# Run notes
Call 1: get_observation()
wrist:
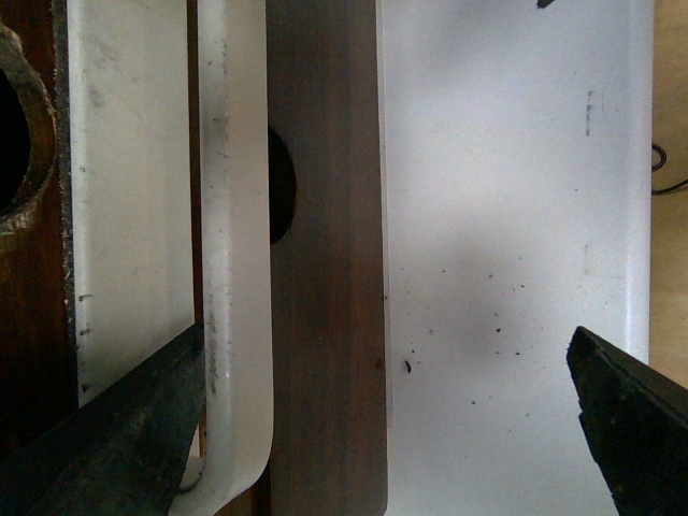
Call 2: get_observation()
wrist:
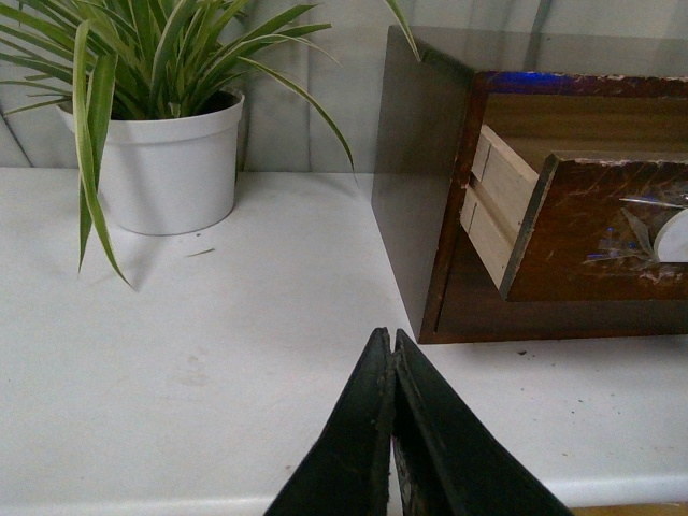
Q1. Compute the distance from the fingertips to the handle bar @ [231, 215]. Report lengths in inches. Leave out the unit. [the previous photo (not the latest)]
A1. 1.9

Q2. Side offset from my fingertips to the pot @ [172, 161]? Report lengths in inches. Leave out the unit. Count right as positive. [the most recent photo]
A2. -6.8

